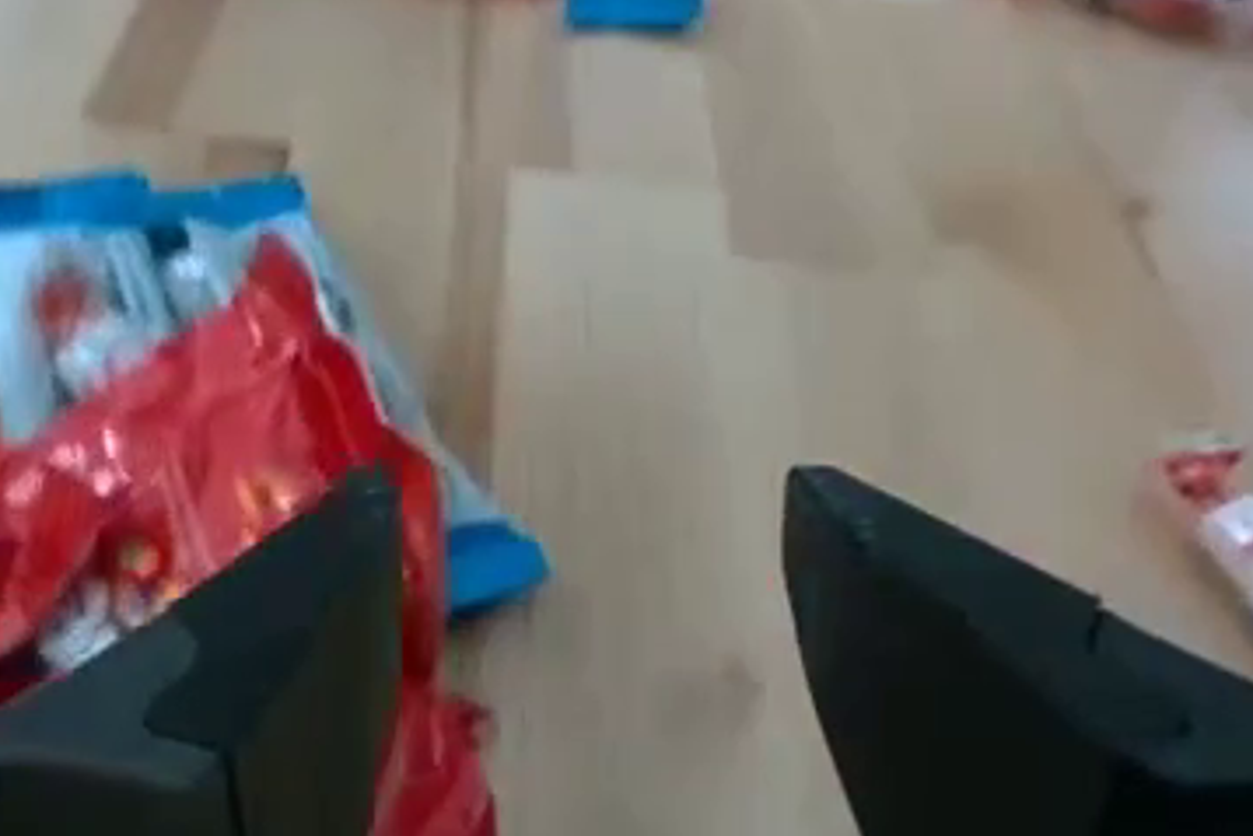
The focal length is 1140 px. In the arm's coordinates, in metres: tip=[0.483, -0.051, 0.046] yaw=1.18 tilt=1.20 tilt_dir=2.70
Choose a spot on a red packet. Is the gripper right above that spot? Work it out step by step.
Red packet: pixel (190, 536)
Spot straight below the gripper: (529, 760)
Gap right in the image ≈ -0.042 m
Gap up in the image ≈ 0.011 m
Image right, in the arm's axes = (cos(yaw), sin(yaw)) = (cos(1.18), sin(1.18)) = (0.381, 0.925)
Image up, in the arm's axes = (-sin(yaw), cos(yaw)) = (-0.925, 0.381)
Move = gap right × image right + gap up × image up = -0.042 × (0.381, 0.925) + 0.011 × (-0.925, 0.381) = (-0.026, -0.035) m
Target = tip + move = (0.483, -0.051) + (-0.026, -0.035) = (0.457, -0.086) m
Length of the move = √((-0.026)² + (-0.035)²) = 0.044 m
Lined up (within 0.02 m)? 0.044 ≥ 0.02, so no
